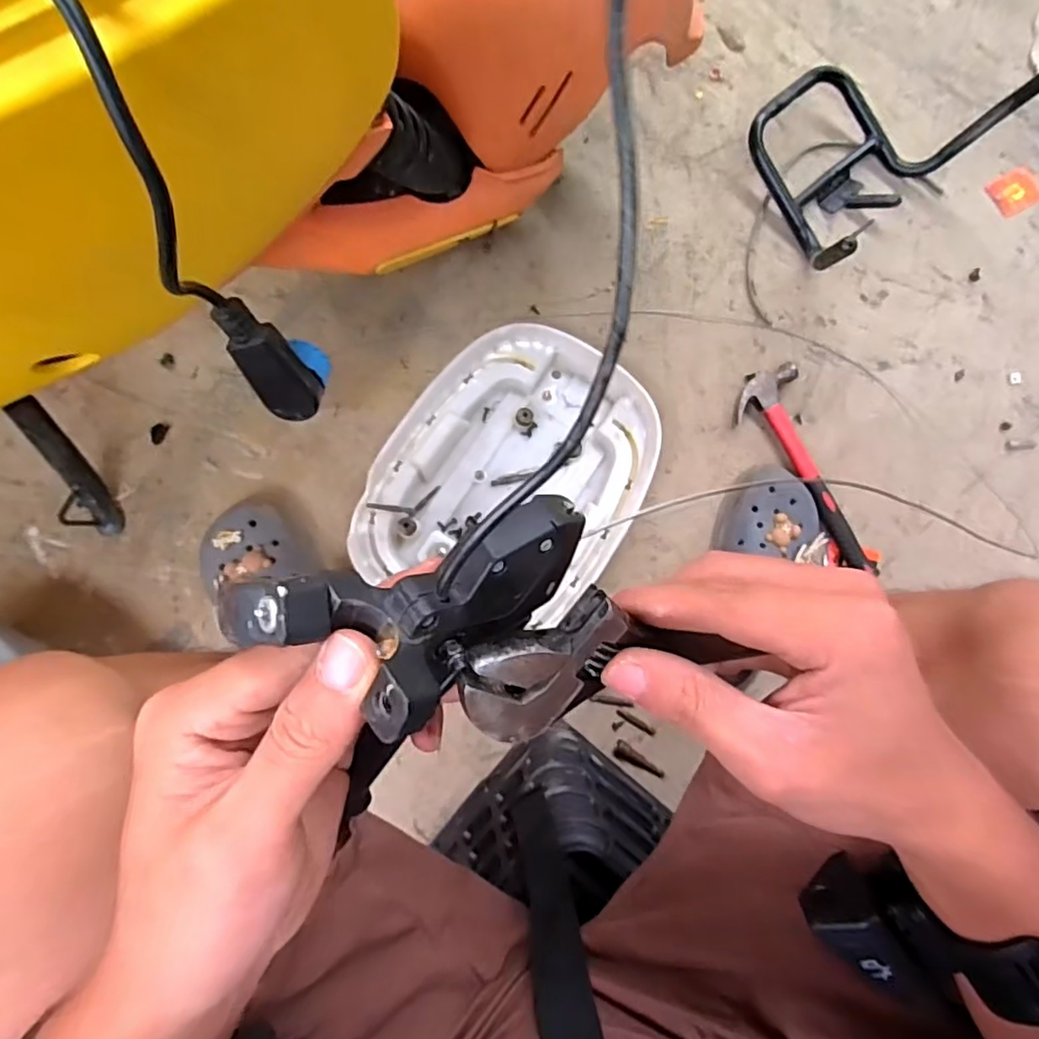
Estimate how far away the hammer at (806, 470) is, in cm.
73.4
